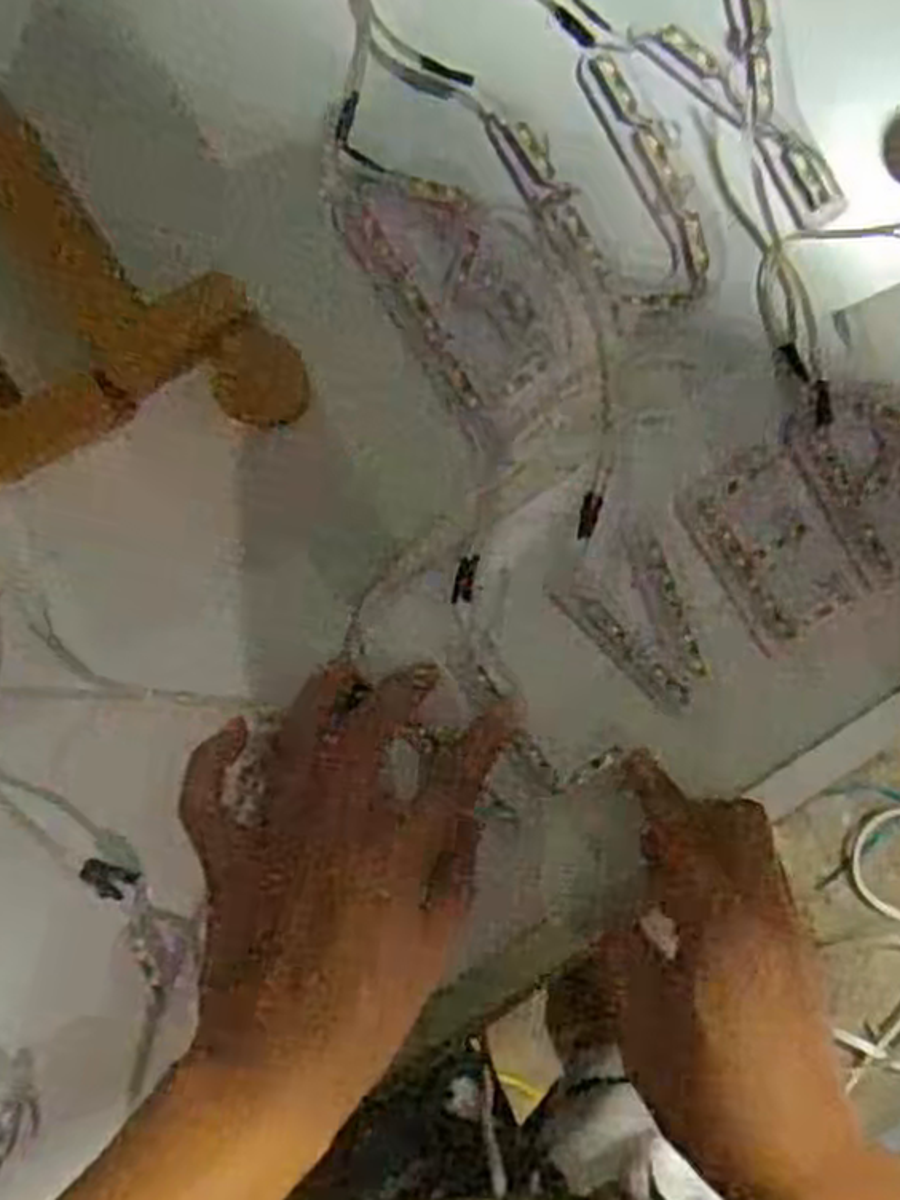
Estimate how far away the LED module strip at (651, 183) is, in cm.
46.6
